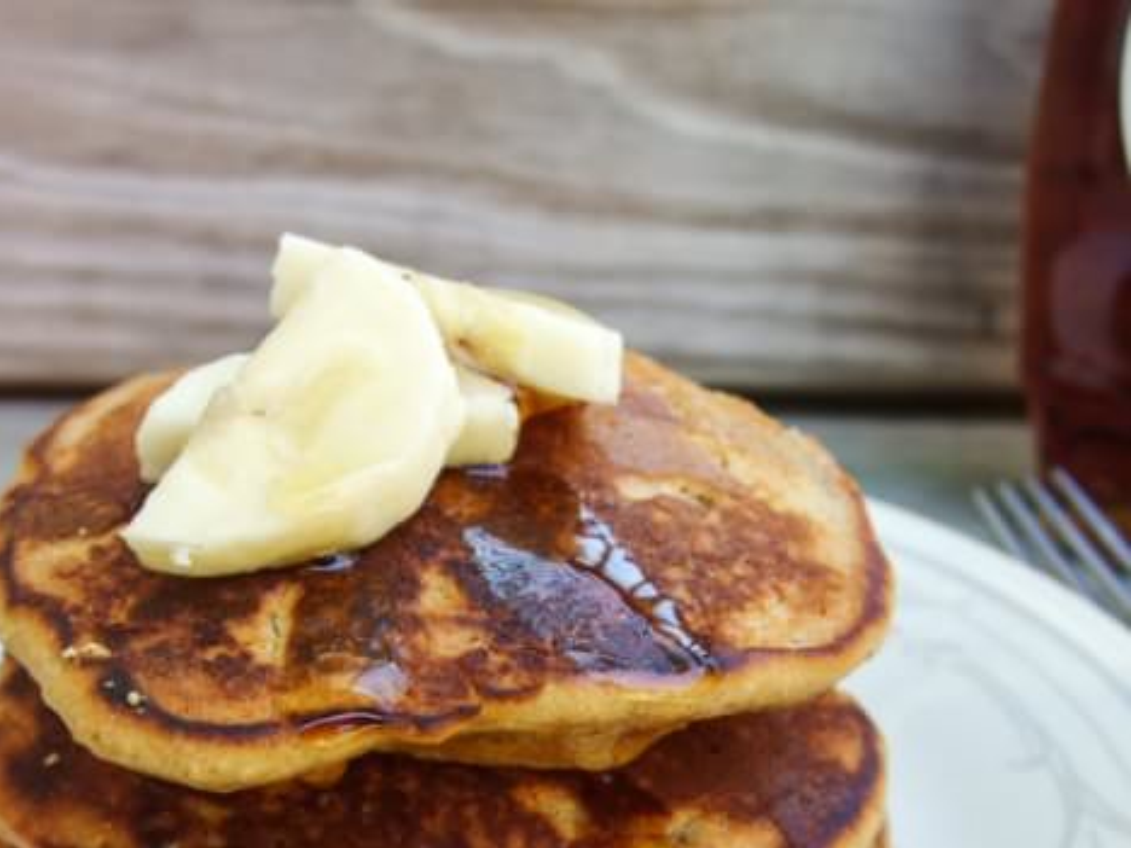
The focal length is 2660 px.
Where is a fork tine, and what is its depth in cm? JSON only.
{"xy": [1037, 537], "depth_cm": 45.1}
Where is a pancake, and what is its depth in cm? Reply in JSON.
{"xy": [448, 595], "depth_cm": 29.4}
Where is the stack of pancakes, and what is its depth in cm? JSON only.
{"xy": [436, 791], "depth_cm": 30.1}
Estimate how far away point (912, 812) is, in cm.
36.1
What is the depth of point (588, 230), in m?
0.534
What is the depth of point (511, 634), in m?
0.289
